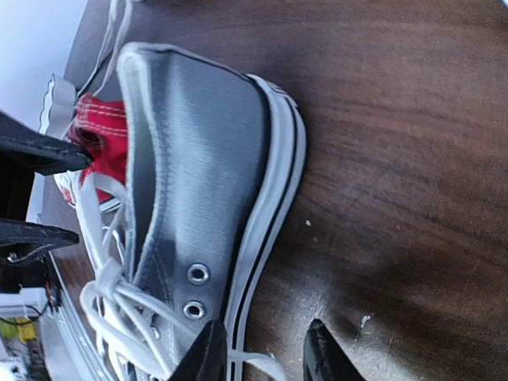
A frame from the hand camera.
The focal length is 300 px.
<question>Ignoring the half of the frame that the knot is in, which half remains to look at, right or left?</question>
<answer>right</answer>
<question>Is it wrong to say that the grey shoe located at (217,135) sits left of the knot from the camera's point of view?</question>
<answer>yes</answer>
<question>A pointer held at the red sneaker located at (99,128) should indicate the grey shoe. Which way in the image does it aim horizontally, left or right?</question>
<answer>right</answer>
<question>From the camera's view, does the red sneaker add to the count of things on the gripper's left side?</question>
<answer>yes</answer>
